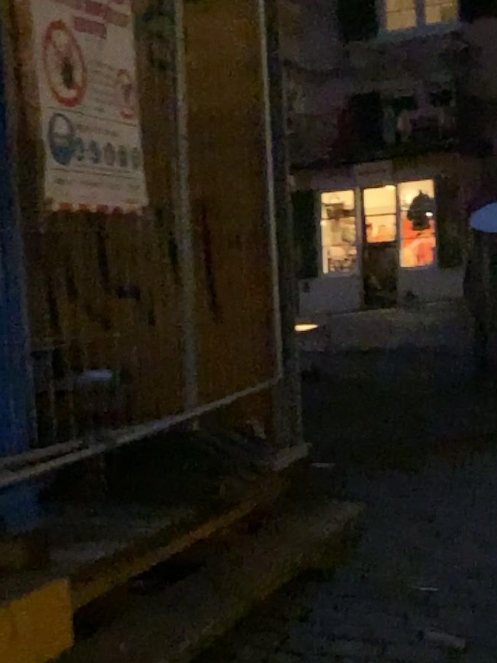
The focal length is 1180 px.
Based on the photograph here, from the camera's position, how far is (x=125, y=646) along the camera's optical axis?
2.91 metres

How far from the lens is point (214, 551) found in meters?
3.83

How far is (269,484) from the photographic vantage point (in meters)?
4.35

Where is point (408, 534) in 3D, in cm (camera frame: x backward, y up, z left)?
(-447, -77, -61)

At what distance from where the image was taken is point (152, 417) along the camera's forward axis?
3.72 meters

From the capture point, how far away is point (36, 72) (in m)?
3.07

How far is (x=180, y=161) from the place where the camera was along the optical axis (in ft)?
13.0

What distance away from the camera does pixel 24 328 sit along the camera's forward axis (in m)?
3.02

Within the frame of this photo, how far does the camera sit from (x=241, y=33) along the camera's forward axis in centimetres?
454

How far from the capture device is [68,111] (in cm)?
321

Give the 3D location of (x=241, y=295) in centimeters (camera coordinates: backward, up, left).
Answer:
(-458, 14, 3)
